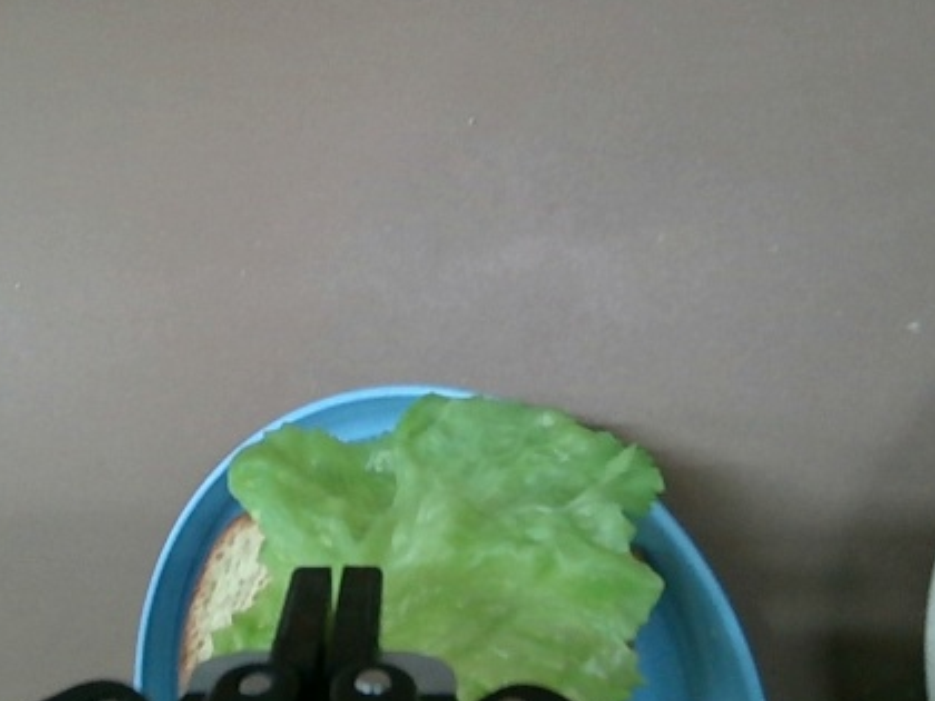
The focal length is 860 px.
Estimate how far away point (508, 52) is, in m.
0.29
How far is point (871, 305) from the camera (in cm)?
23.7
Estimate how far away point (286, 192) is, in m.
0.31
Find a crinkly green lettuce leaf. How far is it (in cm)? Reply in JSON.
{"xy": [493, 510], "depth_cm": 17.4}
